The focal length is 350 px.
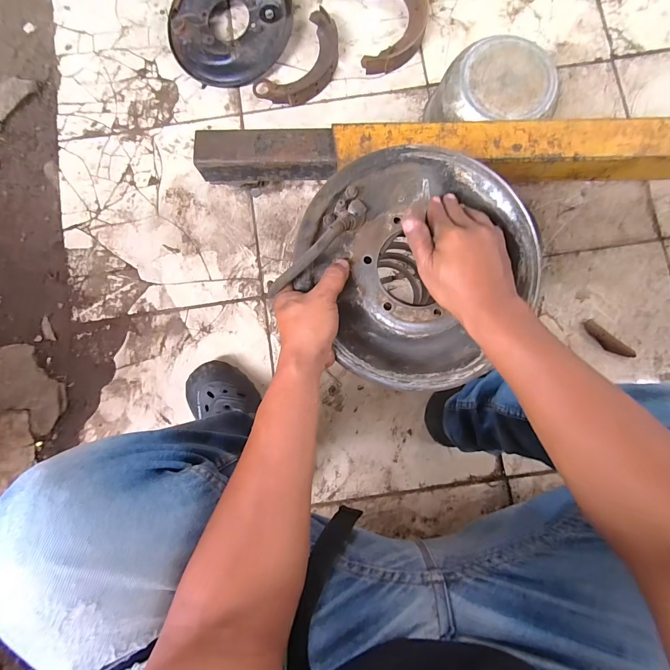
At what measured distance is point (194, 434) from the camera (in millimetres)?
413

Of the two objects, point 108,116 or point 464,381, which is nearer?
point 464,381

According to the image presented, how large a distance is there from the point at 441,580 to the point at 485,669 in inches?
3.17

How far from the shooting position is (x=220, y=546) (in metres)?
0.26

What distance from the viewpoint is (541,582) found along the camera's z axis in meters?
0.31

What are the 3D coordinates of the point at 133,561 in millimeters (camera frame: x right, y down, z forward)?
(-138, 154, 249)

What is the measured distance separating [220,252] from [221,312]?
0.408 feet

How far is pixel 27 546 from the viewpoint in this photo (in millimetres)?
222

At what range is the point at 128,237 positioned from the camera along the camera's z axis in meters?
0.71

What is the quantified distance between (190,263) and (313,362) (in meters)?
0.49

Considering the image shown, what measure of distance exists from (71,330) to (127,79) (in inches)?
21.73

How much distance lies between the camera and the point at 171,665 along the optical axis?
0.22m

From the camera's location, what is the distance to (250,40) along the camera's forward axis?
0.69 m

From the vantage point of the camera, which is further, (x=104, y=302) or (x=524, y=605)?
(x=104, y=302)

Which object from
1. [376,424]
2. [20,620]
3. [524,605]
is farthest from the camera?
[376,424]

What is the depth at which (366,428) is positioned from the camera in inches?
26.94

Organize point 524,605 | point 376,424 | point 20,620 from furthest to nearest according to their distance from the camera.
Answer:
1. point 376,424
2. point 524,605
3. point 20,620

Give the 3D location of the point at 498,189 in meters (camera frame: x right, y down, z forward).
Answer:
(0.183, -0.165, 0.392)

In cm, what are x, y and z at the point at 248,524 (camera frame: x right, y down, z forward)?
(-6.4, 13.8, 26.7)

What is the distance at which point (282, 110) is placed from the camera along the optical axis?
71.9 cm

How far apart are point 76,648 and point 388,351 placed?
33.7 centimetres

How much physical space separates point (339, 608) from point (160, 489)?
18.8cm

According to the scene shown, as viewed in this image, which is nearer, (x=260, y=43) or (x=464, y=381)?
(x=464, y=381)
